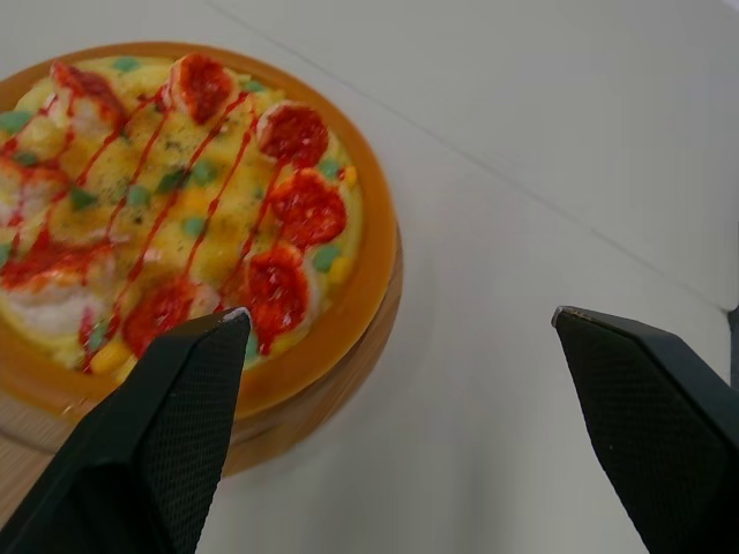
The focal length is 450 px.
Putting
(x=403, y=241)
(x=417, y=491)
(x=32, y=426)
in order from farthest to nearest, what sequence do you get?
1. (x=403, y=241)
2. (x=417, y=491)
3. (x=32, y=426)

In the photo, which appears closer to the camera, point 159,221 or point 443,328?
point 159,221

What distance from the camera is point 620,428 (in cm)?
7.8

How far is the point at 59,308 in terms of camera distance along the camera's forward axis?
0.14 m

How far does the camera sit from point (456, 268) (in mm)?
230

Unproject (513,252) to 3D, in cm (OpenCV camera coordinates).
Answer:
(7.8, -1.5, 24.7)

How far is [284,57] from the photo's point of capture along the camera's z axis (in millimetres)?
262

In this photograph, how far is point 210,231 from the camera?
17.1 centimetres

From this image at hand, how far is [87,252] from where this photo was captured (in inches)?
6.02

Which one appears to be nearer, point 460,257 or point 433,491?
point 433,491

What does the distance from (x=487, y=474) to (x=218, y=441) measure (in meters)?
0.14

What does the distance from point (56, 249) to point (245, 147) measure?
81mm

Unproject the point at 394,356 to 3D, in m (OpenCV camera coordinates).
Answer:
(0.010, 0.034, 0.199)

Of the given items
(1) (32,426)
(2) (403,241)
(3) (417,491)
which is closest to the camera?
(1) (32,426)

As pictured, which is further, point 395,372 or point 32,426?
point 395,372

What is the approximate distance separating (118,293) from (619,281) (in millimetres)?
257

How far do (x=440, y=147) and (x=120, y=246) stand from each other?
182mm

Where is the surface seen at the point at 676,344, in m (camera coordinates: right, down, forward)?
(0.049, 0.011, 0.072)

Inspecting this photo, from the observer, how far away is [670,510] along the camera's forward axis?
0.07 meters

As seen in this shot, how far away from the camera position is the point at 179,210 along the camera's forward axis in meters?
0.17

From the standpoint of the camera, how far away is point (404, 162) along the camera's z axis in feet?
0.83

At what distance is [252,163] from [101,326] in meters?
0.09

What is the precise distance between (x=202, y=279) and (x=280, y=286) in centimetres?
2.8
